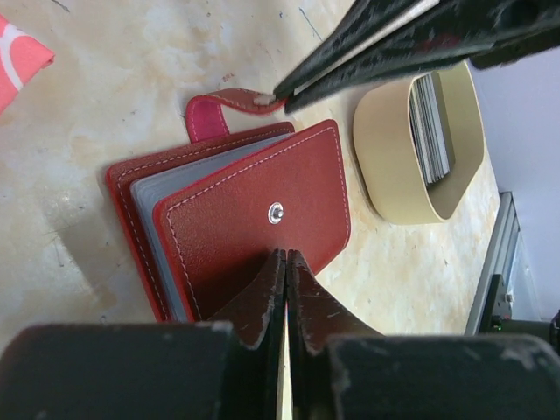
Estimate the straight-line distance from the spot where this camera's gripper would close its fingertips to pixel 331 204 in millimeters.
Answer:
44

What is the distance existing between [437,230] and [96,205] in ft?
1.058

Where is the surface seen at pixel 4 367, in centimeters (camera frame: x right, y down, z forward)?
(-2.3, 1.3, 3.2)

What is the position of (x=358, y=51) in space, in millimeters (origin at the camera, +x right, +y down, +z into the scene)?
(26, -53, 124)

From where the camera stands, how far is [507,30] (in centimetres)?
10.0

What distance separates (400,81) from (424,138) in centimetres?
7.2

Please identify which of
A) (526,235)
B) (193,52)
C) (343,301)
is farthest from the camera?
(526,235)

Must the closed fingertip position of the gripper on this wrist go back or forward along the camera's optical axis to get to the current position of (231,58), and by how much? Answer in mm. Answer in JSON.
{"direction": "forward", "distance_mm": 31}

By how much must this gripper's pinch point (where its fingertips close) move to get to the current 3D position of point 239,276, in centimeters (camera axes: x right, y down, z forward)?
(-1.6, 0.4, -1.5)

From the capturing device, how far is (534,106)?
0.568 metres

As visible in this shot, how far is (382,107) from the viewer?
0.238m

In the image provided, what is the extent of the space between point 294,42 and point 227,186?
0.131 metres

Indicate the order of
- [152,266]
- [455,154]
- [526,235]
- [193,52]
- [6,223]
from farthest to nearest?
[526,235], [455,154], [193,52], [152,266], [6,223]

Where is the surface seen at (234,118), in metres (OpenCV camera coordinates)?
(-0.021, -0.043, 0.177)

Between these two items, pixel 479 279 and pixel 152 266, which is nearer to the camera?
pixel 152 266

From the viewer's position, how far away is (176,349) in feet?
0.104

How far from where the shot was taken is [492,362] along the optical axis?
0.031 metres

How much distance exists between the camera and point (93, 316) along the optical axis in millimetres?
122

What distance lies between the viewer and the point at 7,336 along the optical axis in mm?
105

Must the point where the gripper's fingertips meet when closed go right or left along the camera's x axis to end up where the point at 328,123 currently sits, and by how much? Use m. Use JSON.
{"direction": "right", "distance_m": 0.020}

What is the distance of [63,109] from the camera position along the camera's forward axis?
0.121 meters

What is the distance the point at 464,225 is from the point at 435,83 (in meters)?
0.185

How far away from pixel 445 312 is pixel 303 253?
0.258 m

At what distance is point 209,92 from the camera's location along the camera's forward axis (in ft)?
0.550

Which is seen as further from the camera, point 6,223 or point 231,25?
point 231,25

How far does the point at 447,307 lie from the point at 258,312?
1.092 feet

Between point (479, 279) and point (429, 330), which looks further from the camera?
point (479, 279)
